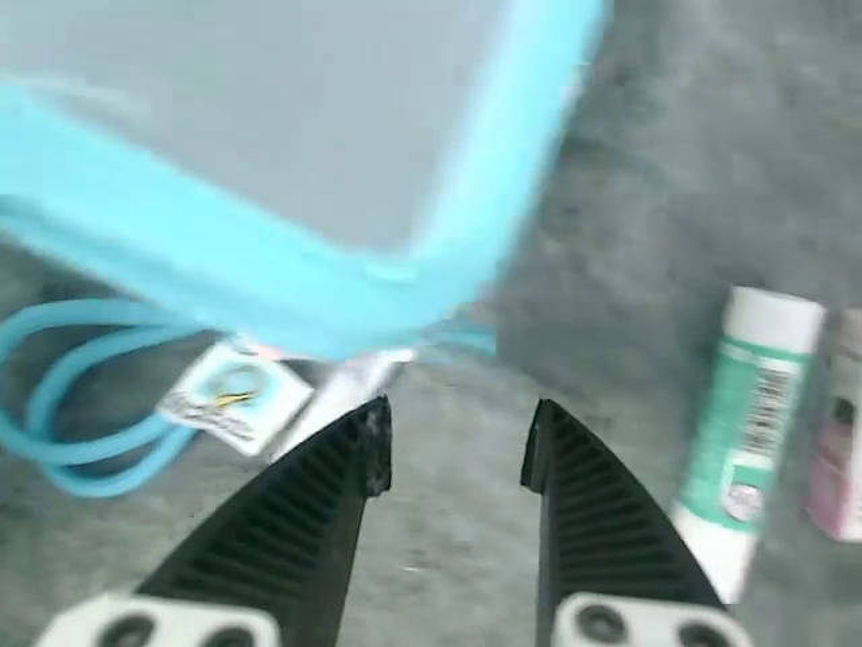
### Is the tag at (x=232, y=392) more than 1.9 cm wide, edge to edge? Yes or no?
yes

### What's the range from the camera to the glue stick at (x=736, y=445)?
15.0 cm

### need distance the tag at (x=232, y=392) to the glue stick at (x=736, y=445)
12.8 cm

